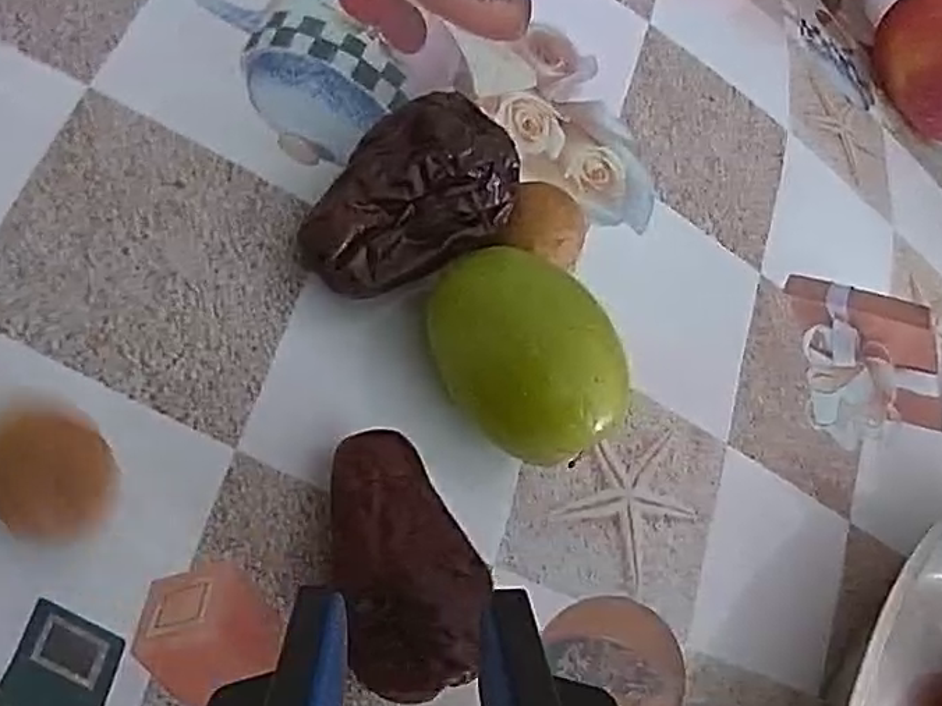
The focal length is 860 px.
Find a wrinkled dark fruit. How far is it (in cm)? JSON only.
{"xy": [424, 194], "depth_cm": 18.5}
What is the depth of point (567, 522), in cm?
21.2
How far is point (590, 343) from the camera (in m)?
0.182
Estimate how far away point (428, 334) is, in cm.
19.2
